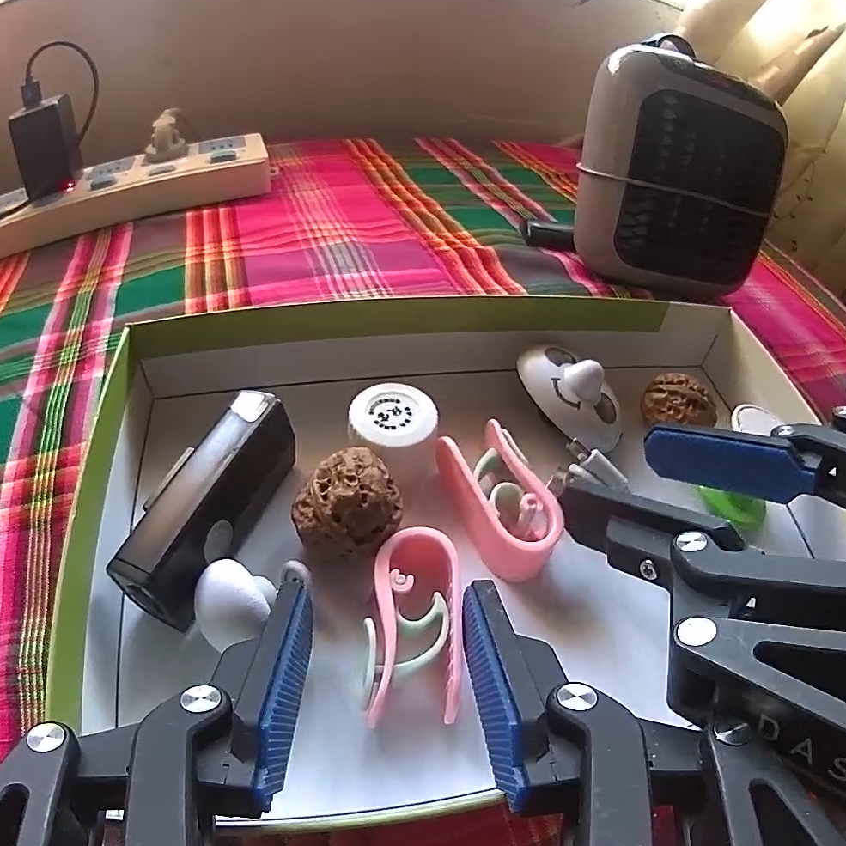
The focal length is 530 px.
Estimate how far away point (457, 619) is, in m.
0.120
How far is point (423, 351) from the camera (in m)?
0.184
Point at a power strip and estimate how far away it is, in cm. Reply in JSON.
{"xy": [101, 196], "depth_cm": 27.0}
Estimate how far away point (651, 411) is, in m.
0.173
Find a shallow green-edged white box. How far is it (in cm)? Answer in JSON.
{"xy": [88, 479], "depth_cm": 12.0}
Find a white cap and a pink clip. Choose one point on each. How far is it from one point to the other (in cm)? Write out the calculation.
White cap: pixel (393, 419), depth ≈ 15.5 cm
Pink clip: pixel (415, 617), depth ≈ 12.5 cm
Difference across the image ≈ 5.0 cm
Depth difference = 15.5 - 12.5 = 3.0 cm
Straight-line distance = sqrt(difference across the image^2 + depth difference^2) = sqrt(5.0^2 + 3.0^2) = 5.8 cm
